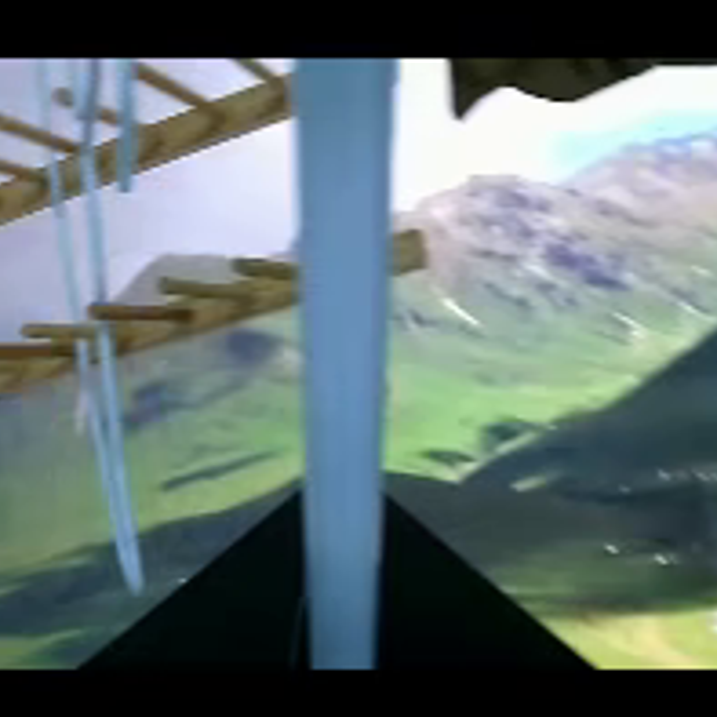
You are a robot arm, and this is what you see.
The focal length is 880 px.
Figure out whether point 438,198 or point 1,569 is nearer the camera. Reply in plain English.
Out of point 1,569 and point 438,198, closest to the camera is point 438,198.

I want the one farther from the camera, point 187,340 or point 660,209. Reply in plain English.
Of the two, point 187,340 and point 660,209, the farther is point 187,340.

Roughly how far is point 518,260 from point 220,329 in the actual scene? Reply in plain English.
In the real scene, point 518,260 and point 220,329 are separated by 16.6 cm, point to point.

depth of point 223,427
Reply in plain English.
The range from the camera to point 223,427 is 48.1 cm.

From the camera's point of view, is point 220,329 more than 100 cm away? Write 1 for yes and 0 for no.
0

